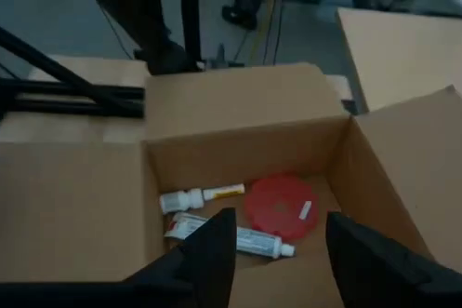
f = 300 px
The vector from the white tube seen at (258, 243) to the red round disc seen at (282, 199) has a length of 0.094 m.
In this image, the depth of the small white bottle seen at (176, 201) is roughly 0.501 m.
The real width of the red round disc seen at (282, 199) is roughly 0.124 m.
